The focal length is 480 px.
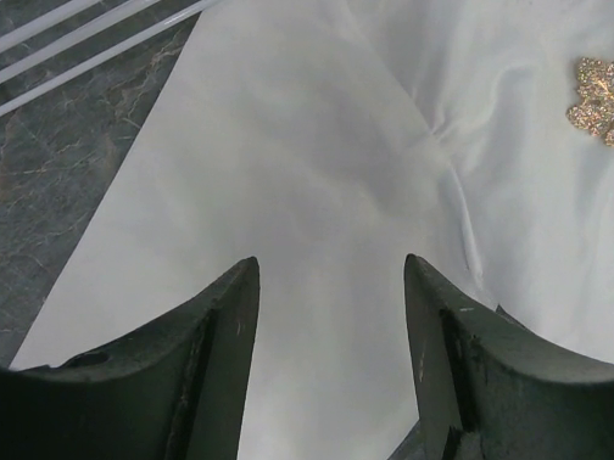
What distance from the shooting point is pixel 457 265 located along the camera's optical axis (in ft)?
0.72

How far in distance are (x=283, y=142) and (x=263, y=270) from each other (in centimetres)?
6.0

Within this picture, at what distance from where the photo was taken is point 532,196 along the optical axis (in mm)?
215

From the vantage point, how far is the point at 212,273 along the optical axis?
0.743ft

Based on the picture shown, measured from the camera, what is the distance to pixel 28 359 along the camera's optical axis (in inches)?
9.09

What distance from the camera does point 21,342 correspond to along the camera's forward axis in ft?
0.76

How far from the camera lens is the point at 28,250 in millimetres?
228

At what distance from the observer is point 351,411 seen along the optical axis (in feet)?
0.74

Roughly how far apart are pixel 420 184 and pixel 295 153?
0.06 m

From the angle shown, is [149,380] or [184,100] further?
[184,100]

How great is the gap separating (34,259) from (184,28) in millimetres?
128

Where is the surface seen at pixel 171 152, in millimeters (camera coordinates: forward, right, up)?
(223, -63, 36)

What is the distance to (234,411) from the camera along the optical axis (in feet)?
0.37

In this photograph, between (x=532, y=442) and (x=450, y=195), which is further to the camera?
(x=450, y=195)

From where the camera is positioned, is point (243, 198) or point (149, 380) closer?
point (149, 380)

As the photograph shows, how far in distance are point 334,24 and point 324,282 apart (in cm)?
12.0

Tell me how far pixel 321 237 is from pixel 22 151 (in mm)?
143

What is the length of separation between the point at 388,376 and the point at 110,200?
154 millimetres

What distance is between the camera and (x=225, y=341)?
4.10 inches

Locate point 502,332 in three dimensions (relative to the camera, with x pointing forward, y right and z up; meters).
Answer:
(0.087, 0.036, -0.019)

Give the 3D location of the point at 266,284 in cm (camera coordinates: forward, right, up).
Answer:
(22.6, -1.9, -2.5)
